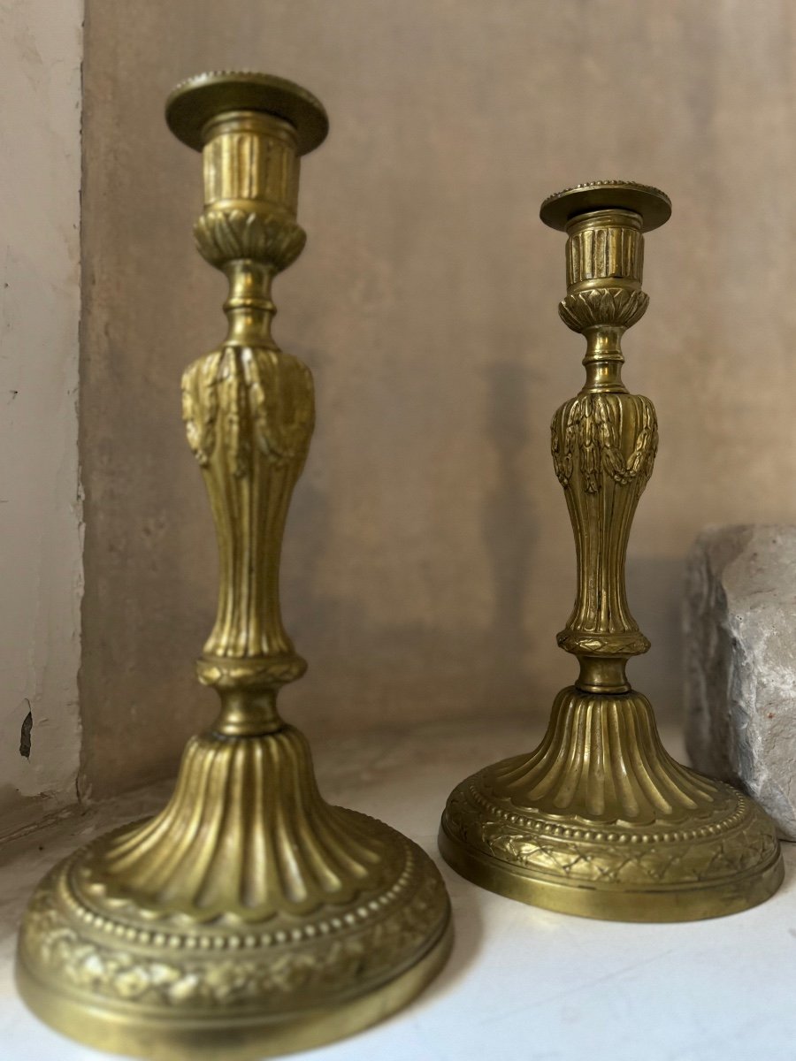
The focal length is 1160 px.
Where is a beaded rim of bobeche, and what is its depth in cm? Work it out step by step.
Pixel: (244, 97)
Endpoints: (165, 102), (325, 110)
Size in pixels = sqrt((325 - 165)^2 + (110 - 102)^2) = 160 px
True size: about 4.9 cm
Distance from the camera = focal length * true size / size in pixels = 1160 * 4.9 / 160 = 35.5 cm
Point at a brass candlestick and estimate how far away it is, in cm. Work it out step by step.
Pixel: (599, 722)
Endpoints: (599, 181), (620, 919)
Size in pixels = sqrt((620 - 599)^2 + (919 - 181)^2) = 738 px
True size: about 27.6 cm
Distance from the camera = focal length * true size / size in pixels = 1160 * 27.6 / 738 = 43.4 cm
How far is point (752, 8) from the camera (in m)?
0.647
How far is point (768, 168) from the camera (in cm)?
64.8
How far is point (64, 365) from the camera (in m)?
0.467
